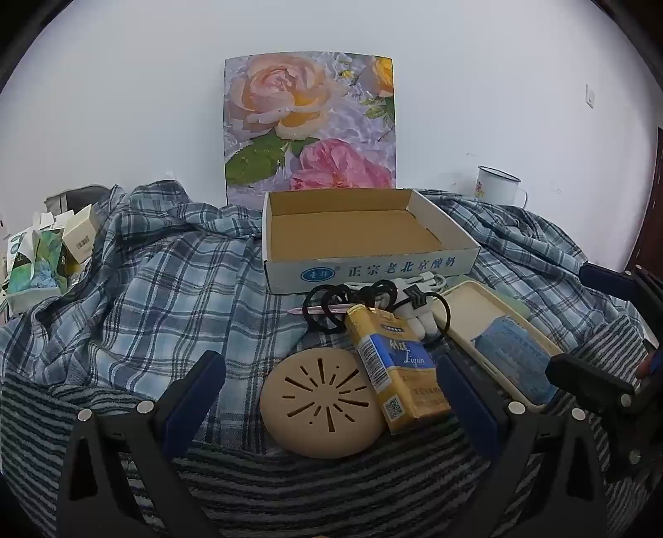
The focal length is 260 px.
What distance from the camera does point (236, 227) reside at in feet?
1.068

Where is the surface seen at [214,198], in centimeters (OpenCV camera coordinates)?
(-22.9, -15.8, 44.6)

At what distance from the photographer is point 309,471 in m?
0.109

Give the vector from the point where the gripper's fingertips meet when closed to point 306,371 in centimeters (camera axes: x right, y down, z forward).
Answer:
(-1.6, 2.7, 3.1)

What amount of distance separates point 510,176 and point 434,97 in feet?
0.823

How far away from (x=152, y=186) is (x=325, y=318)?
36.5 centimetres

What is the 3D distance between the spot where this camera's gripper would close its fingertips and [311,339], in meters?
0.075

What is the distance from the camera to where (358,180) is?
0.415 metres

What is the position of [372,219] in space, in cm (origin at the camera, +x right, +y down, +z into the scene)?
(6.3, -9.1, 37.6)

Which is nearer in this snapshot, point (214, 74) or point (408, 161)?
point (214, 74)

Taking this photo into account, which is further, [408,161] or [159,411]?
[408,161]

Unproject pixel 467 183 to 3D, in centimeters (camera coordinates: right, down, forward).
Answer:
(34.4, -24.1, 54.4)

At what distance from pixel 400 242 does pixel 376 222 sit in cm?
5.9

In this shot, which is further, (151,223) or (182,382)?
(151,223)

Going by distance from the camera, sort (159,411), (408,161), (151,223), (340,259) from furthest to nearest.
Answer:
(408,161) > (151,223) > (340,259) > (159,411)

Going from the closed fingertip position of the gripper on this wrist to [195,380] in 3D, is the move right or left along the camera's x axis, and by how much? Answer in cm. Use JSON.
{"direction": "left", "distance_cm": 5.1}

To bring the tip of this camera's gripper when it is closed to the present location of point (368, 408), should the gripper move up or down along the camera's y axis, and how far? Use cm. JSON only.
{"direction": "down", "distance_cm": 4.1}

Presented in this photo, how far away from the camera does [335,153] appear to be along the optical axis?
391mm

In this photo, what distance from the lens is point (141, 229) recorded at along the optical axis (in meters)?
0.279

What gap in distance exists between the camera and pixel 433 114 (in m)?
0.431

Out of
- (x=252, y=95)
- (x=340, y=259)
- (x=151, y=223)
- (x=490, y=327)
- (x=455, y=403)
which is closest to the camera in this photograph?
(x=455, y=403)

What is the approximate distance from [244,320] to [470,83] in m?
0.652

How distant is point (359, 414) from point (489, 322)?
0.154 m

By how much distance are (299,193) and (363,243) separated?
12.4cm

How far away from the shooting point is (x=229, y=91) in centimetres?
31.7

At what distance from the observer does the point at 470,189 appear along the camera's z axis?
1.820 feet

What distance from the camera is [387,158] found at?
40.6cm
